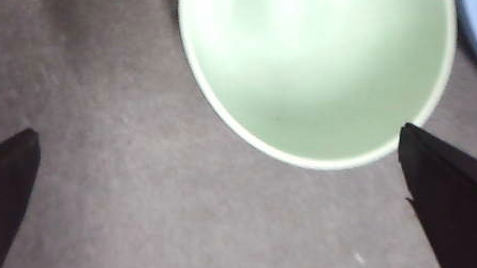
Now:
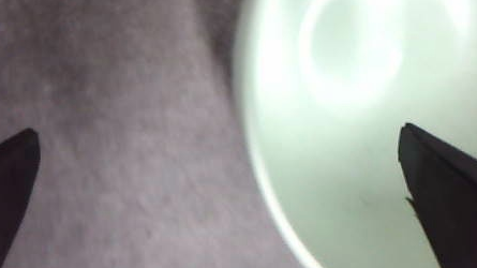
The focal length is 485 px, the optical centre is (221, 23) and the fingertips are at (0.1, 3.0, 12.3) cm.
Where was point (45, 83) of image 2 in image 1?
[61, 34]
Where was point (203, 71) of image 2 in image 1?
[166, 33]
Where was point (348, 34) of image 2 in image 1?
[259, 5]
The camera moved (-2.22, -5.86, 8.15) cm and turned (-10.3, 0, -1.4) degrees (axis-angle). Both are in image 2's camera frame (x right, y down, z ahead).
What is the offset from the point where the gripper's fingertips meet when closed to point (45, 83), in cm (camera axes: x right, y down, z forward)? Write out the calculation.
In image 1: (61, 34)
Lens distortion: small
Without the rotation = (61, 34) rotated by (10.3, 0, 1.4) degrees = (60, -58)
Disparity in y = -58 − 83 = -141 px
Pixels from centre = -58 − 23 = -81 px
Depth = (focal length × move down − pixels from centre × move ahead) ÷ disparity = (485 × (-5.86) − (-81) × 8.15) ÷ (-141) = (-2842.1 − (-660.15)) ÷ (-141) = -2181.95 ÷ (-141) = 15.5 cm
Right of the camera = (x − centre x) × depth ÷ focal length = (45 − 221) × 15.5 ÷ 485 = -5.6 cm
Down from the camera = (y − centre y) × depth ÷ focal length = (83 − 23) × 15.5 ÷ 485 = 1.9 cm
Offset = (right, down, depth) − fingertips = (-5.6, 1.9, 15.5) − (0.1, 3.0, 12.3) = (-5.7, -1.1, 3.2) cm
Between the fingers? no
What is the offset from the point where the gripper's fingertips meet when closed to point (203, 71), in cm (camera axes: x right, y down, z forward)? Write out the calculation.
In image 1: (166, 33)
Lens distortion: small
Without the rotation = (166, 33) rotated by (10.3, 0, 1.4) degrees = (166, -56)
Disparity in y = -56 − 71 = -127 px
Pixels from centre = -56 − 23 = -79 px
Depth = (focal length × move down − pixels from centre × move ahead) ÷ disparity = (485 × (-5.86) − (-79) × 8.15) ÷ (-127) = (-2842.1 − (-643.85)) ÷ (-127) = -2198.25 ÷ (-127) = 17.3 cm
Right of the camera = (x − centre x) × depth ÷ focal length = (203 − 221) × 17.3 ÷ 485 = -0.6 cm
Down from the camera = (y − centre y) × depth ÷ focal length = (71 − 23) × 17.3 ÷ 485 = 1.7 cm
Offset = (right, down, depth) − fingertips = (-0.6, 1.7, 17.3) − (0.1, 3.0, 12.3) = (-0.7, -1.3, 5.0) cm
Between the fingers? no
